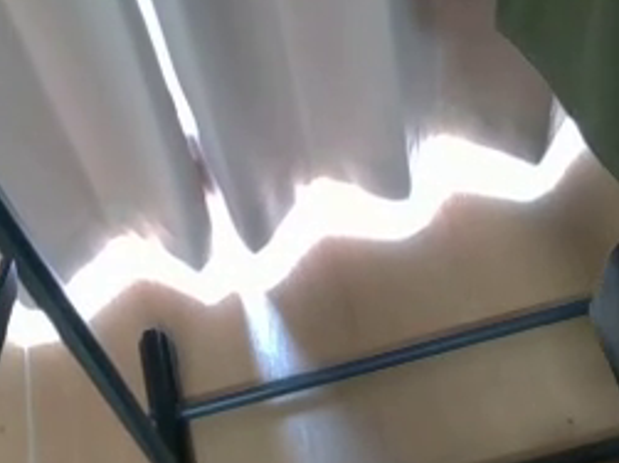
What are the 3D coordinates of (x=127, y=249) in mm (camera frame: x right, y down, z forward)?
(-211, 21, 908)

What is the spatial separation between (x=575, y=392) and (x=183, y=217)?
1.484 feet

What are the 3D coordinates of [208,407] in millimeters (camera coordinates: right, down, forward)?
(-114, 196, 875)

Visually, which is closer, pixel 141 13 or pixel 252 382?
pixel 141 13

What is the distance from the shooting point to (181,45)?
68.8 cm

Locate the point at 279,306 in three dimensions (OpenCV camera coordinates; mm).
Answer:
(-37, 89, 948)

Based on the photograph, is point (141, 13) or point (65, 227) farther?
point (65, 227)

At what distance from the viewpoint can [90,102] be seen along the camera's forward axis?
2.333 feet

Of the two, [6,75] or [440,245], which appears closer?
[6,75]

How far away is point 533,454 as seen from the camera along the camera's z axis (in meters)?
0.823

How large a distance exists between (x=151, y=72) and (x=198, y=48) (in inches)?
1.81

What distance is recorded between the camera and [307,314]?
0.938 m

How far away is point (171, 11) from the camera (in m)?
0.659

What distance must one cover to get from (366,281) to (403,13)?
0.327 m

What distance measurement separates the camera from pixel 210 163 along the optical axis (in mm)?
803

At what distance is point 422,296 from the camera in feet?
3.083

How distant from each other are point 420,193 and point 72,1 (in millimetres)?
481

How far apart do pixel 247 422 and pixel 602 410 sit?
37.4 centimetres

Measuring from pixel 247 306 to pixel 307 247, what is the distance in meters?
0.102

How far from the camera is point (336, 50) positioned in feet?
2.462

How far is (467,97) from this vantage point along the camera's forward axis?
0.867 metres
